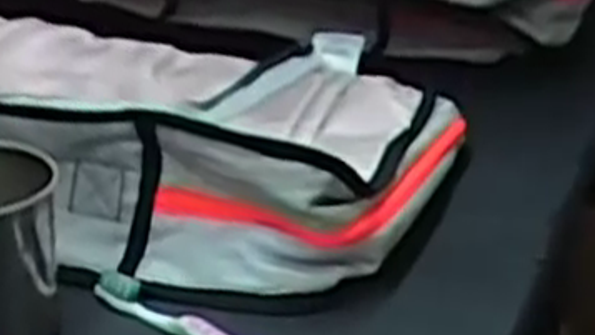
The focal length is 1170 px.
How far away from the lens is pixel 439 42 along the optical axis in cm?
113.2

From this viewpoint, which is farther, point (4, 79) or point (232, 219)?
point (4, 79)

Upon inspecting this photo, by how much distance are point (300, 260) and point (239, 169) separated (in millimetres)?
63

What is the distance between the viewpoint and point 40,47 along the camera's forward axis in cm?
99.8

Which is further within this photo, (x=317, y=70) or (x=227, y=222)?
(x=317, y=70)

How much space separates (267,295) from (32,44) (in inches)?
17.13

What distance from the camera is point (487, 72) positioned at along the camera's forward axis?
1.17m

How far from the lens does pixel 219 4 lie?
124.7cm

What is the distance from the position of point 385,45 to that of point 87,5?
0.34 m

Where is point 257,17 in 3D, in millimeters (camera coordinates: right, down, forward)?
(-42, -158, 1237)

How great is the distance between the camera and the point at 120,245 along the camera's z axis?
0.69m

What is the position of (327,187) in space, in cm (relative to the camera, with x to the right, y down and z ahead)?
(1.7, 1.1, 66.0)

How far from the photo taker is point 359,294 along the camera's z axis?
2.269ft

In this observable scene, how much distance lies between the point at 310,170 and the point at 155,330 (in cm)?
12.4

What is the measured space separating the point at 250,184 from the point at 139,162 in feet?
0.24

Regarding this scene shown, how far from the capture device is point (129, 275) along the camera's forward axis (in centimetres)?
67.6

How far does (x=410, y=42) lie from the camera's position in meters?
1.14

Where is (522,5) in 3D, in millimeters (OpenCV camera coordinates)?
(205, -147, 1081)

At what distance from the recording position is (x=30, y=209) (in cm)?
60.1

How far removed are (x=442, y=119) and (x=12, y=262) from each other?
38.2cm

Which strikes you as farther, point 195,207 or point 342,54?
point 342,54
